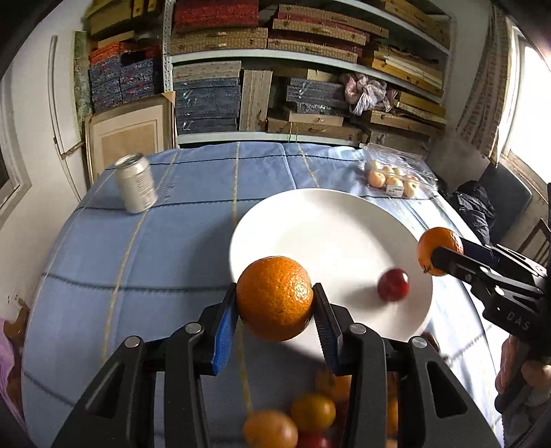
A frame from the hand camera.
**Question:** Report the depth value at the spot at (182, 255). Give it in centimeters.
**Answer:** It's roughly 25.5 cm from the lens.

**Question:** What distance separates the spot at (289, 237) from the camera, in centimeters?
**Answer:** 28.4 cm, roughly.

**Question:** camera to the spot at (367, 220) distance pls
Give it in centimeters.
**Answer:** That's 31.0 cm.

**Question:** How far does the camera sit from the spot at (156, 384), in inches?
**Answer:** The camera is 5.5 in from the spot at (156, 384).

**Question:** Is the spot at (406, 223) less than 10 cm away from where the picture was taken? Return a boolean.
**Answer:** false

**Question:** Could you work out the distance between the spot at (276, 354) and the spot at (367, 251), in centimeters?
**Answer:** Close to 18.6 cm.

